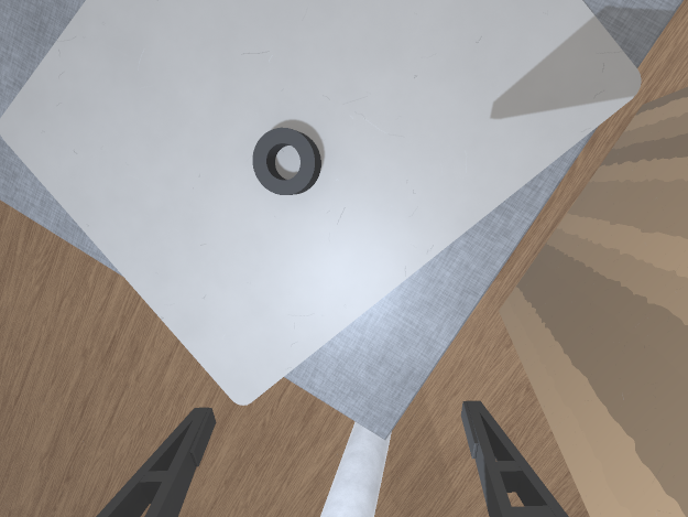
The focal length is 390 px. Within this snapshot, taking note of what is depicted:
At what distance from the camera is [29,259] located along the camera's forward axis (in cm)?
170.6

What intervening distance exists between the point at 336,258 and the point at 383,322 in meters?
0.08

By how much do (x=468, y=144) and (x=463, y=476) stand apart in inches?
56.99

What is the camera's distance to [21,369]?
1830 mm

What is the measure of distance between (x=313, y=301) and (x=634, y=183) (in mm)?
861

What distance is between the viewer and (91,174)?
429mm

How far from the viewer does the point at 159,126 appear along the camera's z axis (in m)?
0.40

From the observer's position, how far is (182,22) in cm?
37.5

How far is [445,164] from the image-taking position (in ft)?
1.11

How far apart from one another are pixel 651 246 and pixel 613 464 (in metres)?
0.39

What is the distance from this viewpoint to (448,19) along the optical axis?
317mm

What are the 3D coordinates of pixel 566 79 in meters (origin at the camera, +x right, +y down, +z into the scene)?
(0.182, -0.145, 0.303)

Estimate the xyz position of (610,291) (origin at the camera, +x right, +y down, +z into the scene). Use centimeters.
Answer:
(51.0, 6.3, 70.3)

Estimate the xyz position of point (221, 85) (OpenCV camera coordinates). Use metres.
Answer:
(-0.111, -0.161, 0.376)

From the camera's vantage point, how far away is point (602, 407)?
55.7cm

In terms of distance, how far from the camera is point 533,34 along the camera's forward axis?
0.30 m
